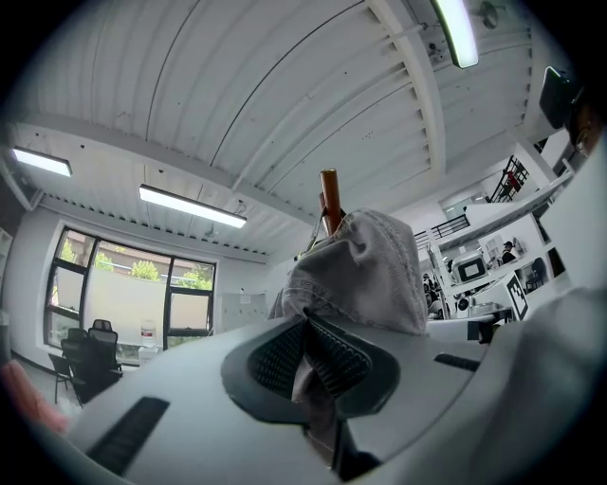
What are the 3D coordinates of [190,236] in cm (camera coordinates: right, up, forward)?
(-233.9, 14.6, 245.9)

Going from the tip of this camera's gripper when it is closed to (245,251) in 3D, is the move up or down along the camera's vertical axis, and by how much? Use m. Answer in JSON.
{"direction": "down", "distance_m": 0.142}

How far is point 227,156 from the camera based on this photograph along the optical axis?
3.987ft

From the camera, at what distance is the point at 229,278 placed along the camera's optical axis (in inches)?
119.70

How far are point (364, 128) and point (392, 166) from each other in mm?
688

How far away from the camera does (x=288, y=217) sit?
1974 mm

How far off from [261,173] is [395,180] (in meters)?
1.794

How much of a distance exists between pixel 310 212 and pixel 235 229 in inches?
54.87

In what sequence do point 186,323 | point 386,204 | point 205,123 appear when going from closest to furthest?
point 205,123 < point 386,204 < point 186,323

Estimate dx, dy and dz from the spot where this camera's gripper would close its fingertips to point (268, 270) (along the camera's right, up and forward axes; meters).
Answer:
(-1.015, -0.688, 3.727)

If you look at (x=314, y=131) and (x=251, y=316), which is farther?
(x=251, y=316)

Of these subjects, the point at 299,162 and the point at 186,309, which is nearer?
the point at 299,162

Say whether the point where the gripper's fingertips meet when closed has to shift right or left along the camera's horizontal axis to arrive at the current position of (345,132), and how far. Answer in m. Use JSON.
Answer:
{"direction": "right", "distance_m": 0.369}

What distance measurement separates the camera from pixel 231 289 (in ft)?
9.909

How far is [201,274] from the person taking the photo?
109.16 inches

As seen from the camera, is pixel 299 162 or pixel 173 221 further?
pixel 173 221

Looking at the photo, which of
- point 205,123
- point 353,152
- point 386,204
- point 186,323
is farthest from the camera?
point 186,323

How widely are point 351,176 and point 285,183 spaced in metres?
0.821

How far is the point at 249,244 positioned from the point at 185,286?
1.681 metres

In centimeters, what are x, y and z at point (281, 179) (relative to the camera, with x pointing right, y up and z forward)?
(-28.7, 75.7, 159.8)

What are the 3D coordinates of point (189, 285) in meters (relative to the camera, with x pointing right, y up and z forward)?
(-2.464, -0.894, 2.497)

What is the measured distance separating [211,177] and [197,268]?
7.956 ft

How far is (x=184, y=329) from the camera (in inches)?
83.82

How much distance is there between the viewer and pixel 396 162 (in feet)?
4.784

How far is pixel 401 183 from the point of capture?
1.792m

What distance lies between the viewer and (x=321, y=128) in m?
1.084

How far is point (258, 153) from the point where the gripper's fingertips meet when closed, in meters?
1.270
